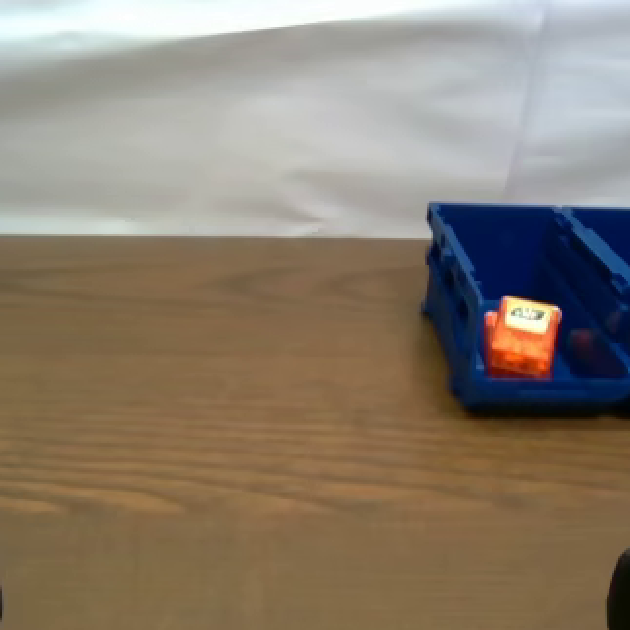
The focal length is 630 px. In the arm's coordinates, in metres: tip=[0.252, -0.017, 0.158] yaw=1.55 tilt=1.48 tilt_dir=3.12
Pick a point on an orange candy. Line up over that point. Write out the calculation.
Orange candy: pixel (523, 328)
Where the gripper would land: below the picture
Gap right in the picture ~ 0.128 m
Gap up in the picture ~ 0.284 m
Picture right, in the arm's axes = (cos(yaw), sin(yaw)) = (cos(1.55), sin(1.55)) = (0.021, 1.000)
Picture up, in the arm's axes = (-sin(yaw), cos(yaw)) = (-1.000, 0.021)
Move = gap right * picture right + gap up * picture up = 0.128 * (0.021, 1.000) + 0.284 * (-1.000, 0.021) = (-0.281, 0.134) m
Target = tip + move = (0.252, -0.017) + (-0.281, 0.134) = (-0.029, 0.117) m
Length of the move = sqrt((-0.281)**2 + 0.134**2) = 0.311 m
Lined up before the move (within 0.02 m)? 0.311 >= 0.02, so no
